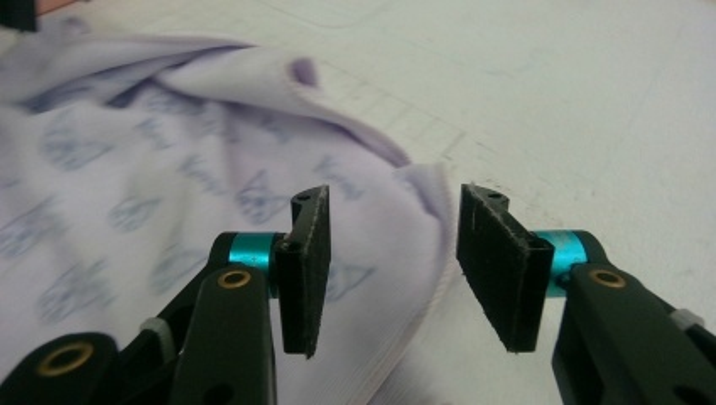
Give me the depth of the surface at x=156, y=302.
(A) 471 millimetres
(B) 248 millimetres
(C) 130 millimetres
(C) 130 millimetres
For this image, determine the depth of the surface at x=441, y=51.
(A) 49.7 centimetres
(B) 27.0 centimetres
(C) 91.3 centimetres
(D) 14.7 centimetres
(B) 27.0 centimetres
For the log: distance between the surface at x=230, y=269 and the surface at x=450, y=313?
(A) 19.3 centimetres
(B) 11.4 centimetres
(B) 11.4 centimetres
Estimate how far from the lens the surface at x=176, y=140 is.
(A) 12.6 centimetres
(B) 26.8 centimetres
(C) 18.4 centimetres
(C) 18.4 centimetres
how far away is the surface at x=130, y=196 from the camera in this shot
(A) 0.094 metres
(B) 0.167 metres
(B) 0.167 metres
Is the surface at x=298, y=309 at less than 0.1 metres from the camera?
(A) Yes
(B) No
(A) Yes
